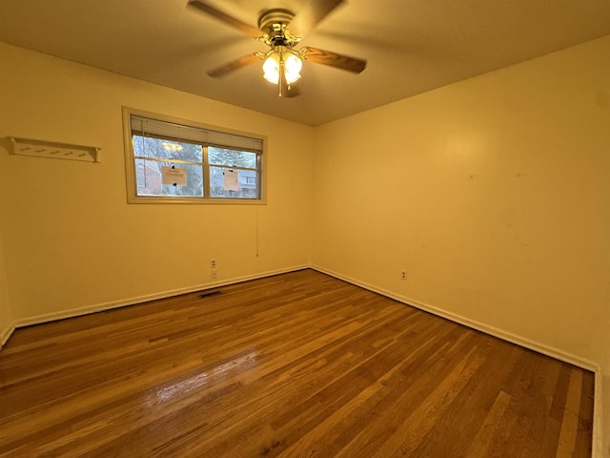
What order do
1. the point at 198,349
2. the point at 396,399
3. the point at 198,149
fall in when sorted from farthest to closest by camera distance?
the point at 198,149 → the point at 198,349 → the point at 396,399

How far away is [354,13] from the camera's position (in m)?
1.56

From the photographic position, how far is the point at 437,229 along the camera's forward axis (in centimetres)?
262

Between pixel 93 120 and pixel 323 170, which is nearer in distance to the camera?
pixel 93 120

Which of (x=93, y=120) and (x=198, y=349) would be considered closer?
(x=198, y=349)

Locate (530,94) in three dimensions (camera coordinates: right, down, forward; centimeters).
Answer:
(179, -106, 197)

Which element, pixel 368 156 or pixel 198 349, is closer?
pixel 198 349

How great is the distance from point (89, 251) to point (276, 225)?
2.18 meters

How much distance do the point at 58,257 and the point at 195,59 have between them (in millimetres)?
2176

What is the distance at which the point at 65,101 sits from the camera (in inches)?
87.0

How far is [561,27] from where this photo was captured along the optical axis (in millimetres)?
1604

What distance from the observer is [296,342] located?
6.81 ft

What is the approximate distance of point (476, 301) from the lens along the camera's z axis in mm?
2365

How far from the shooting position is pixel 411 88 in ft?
8.34

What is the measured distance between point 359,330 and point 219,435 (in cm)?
139

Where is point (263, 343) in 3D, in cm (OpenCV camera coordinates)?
(-34, 94, 204)

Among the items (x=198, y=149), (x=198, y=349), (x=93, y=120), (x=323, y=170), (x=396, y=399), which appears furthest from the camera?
(x=323, y=170)

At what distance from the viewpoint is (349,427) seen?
1.32 m

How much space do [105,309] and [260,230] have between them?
1.94 metres

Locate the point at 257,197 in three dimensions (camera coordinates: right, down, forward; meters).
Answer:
(-0.69, -0.45, 3.62)

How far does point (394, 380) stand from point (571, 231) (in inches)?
67.6

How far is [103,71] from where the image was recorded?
2344 mm

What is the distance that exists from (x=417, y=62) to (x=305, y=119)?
1.86m
